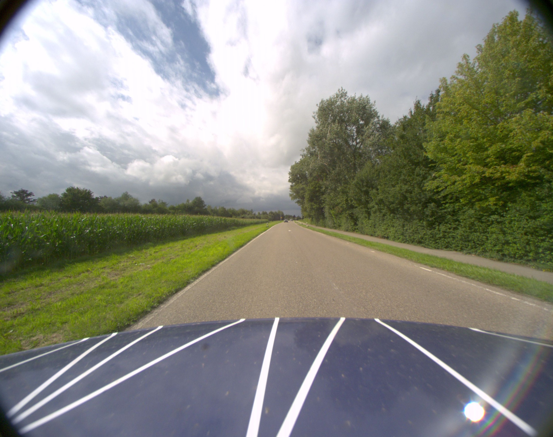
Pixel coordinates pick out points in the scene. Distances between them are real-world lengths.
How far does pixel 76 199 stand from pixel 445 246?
281 ft

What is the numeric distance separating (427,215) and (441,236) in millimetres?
1456

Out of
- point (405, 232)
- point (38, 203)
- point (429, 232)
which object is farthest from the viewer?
point (38, 203)

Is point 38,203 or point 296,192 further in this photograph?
point 38,203

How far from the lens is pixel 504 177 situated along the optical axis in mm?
7974

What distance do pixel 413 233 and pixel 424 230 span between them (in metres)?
0.80

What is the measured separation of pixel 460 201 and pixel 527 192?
2970 millimetres

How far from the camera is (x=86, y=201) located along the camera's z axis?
6095cm

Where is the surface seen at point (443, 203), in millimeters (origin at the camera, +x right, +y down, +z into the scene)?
(9497, -955, 11117)

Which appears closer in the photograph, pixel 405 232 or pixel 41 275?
pixel 41 275

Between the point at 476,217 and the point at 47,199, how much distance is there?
90746mm

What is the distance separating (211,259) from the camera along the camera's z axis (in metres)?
7.97

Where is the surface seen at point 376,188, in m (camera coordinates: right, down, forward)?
(10.03, -3.27, 19.74)

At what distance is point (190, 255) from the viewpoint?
9.39 meters

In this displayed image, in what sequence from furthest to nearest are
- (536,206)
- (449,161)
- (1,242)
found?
(449,161) > (536,206) > (1,242)

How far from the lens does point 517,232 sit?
8332mm

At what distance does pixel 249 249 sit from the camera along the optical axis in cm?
1082

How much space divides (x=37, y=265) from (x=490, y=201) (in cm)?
1825

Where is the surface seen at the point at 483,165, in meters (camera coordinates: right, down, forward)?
(9.05, -2.43, 8.54)

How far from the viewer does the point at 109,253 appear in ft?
33.8

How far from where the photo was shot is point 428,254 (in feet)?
33.6

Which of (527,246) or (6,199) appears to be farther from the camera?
(6,199)

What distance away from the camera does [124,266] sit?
299 inches
